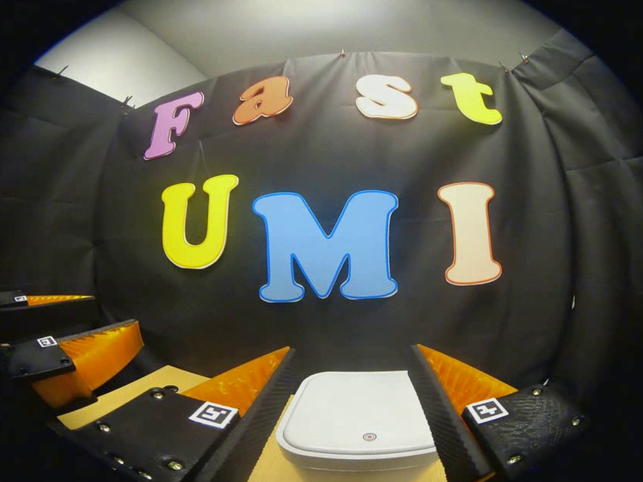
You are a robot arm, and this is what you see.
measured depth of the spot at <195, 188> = 65 cm
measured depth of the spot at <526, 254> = 53 cm
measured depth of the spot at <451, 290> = 55 cm
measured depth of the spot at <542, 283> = 50 cm
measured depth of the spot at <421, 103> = 61 cm
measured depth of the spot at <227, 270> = 63 cm
